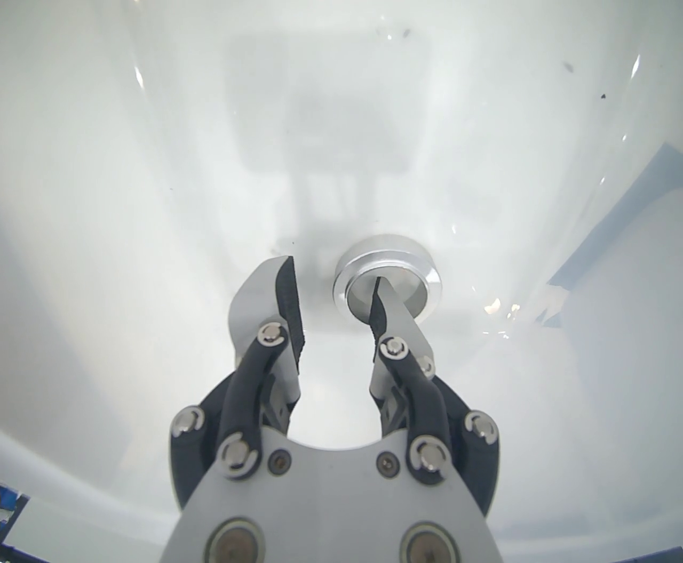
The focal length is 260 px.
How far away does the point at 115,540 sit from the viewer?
471 mm

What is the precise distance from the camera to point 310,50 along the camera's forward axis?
77 mm

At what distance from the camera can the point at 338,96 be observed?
0.273ft

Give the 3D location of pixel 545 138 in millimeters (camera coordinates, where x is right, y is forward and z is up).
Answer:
(74, 83, 51)

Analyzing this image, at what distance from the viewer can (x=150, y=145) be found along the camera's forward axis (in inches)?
3.84

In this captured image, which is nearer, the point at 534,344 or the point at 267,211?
the point at 267,211

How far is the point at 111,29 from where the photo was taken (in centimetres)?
7.5

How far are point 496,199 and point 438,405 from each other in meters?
0.08

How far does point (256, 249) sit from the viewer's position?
0.12 metres

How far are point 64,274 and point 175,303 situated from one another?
72 mm

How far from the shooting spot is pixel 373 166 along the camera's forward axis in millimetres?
95

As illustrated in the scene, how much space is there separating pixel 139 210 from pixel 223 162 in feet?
0.17

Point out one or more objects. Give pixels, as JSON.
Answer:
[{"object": "ring", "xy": [389, 247]}]

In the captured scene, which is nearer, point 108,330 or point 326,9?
point 326,9

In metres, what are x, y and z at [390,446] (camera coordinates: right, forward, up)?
(0.014, 0.062, -0.040)

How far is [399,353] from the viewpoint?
87 mm

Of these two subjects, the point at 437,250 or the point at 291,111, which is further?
the point at 437,250

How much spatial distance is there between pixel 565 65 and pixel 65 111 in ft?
0.59
